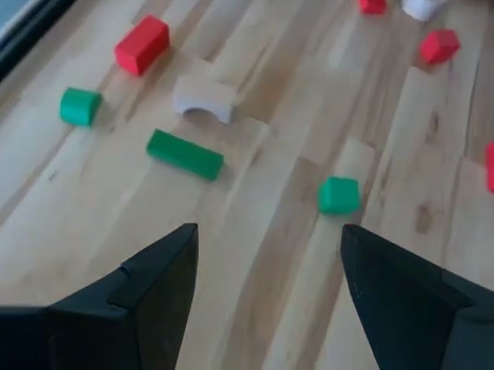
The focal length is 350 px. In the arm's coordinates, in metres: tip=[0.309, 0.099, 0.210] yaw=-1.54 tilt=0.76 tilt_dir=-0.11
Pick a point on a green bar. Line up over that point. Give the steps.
Green bar: pixel (185, 155)
Where the gripper would land: (226, 298)
Offset right in the picture: about -0.045 m
Offset up in the picture: about 0.135 m
Picture right, in the arm's axes = (cos(yaw), sin(yaw)) = (cos(-1.54), sin(-1.54)) = (0.031, -1.000)
Picture up, in the arm's axes = (-sin(yaw), cos(yaw)) = (1.000, 0.031)
Move = offset right * picture right + offset up * picture up = -0.045 * (0.031, -1.000) + 0.135 * (1.000, 0.031) = (0.134, 0.049) m
Goal = tip + move = (0.309, 0.099) + (0.134, 0.049) = (0.443, 0.148) m
Length of the move = sqrt(0.134^2 + 0.049^2) = 0.143 m
Lined up already (within 0.02 m)? 0.143 >= 0.02, so no
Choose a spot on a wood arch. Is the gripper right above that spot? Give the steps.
Wood arch: pixel (205, 99)
Where the gripper would land: (226, 298)
Offset right in the picture: about -0.027 m
Offset up in the picture: about 0.192 m
Picture right, in the arm's axes = (cos(yaw), sin(yaw)) = (cos(-1.54), sin(-1.54)) = (0.031, -1.000)
Picture up, in the arm's axes = (-sin(yaw), cos(yaw)) = (1.000, 0.031)
Move = offset right * picture right + offset up * picture up = -0.027 * (0.031, -1.000) + 0.192 * (1.000, 0.031) = (0.191, 0.033) m
Goal = tip + move = (0.309, 0.099) + (0.191, 0.033) = (0.500, 0.132) m
Length of the move = sqrt(0.191^2 + 0.033^2) = 0.194 m
Lined up (within 0.02 m)? 0.194 >= 0.02, so no
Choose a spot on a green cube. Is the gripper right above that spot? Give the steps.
Green cube: pixel (338, 194)
Where the gripper would land: (226, 298)
Offset right in the picture: about 0.106 m
Offset up in the picture: about 0.096 m
Picture right, in the arm's axes = (cos(yaw), sin(yaw)) = (cos(-1.54), sin(-1.54)) = (0.031, -1.000)
Picture up, in the arm's axes = (-sin(yaw), cos(yaw)) = (1.000, 0.031)
Move = offset right * picture right + offset up * picture up = 0.106 * (0.031, -1.000) + 0.096 * (1.000, 0.031) = (0.099, -0.103) m
Goal = tip + move = (0.309, 0.099) + (0.099, -0.103) = (0.408, -0.004) m
Length of the move = sqrt(0.099^2 + (-0.103)^2) = 0.143 m
Lined up (within 0.02 m)? 0.143 >= 0.02, so no
